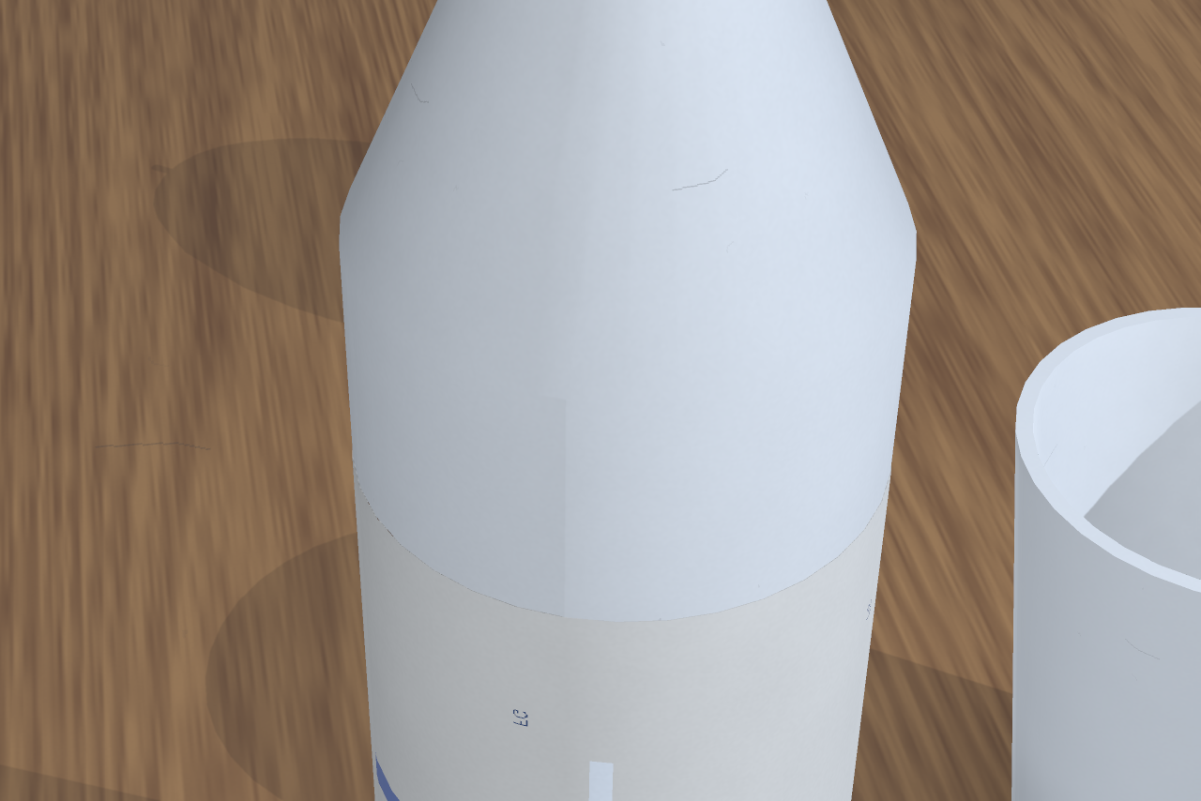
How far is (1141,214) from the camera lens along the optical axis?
0.646 metres

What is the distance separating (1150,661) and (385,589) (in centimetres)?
14.1

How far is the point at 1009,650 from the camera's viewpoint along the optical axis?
0.512 metres

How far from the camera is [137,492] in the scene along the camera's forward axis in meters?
0.549

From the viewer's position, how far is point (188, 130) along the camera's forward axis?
67.2cm

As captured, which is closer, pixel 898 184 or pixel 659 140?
pixel 659 140

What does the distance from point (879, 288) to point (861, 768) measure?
0.697ft

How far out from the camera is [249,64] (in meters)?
0.701

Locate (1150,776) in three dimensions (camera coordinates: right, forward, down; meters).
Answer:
(0.097, 0.412, 0.066)

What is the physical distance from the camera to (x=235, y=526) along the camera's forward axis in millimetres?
540

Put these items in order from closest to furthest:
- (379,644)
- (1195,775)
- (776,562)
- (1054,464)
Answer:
1. (776,562)
2. (379,644)
3. (1195,775)
4. (1054,464)

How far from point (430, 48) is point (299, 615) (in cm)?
25.1

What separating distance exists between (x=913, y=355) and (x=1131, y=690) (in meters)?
0.204

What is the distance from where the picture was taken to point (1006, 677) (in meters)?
0.506

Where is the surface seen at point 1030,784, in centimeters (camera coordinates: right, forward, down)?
(8.1, 44.4, 7.3)

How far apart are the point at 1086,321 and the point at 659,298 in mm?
351

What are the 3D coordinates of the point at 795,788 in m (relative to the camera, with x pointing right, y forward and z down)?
(0.028, 0.337, 0.056)

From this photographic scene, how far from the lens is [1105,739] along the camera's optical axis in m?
0.413

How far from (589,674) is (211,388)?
289 millimetres

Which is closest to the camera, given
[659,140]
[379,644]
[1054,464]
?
[659,140]

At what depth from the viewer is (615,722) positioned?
1.031 feet

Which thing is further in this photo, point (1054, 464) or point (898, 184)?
point (1054, 464)
